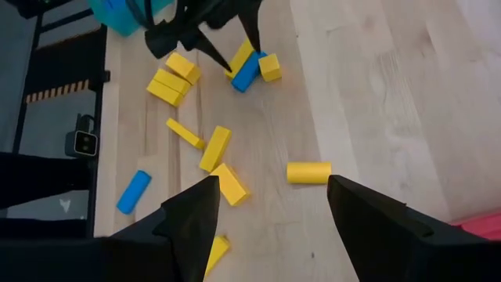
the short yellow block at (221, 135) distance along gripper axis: 29.4 centimeters
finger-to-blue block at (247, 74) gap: 34.6 centimeters
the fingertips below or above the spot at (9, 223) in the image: above
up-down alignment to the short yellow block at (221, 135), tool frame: 8.0 centimeters down
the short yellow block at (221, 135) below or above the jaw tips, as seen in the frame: above
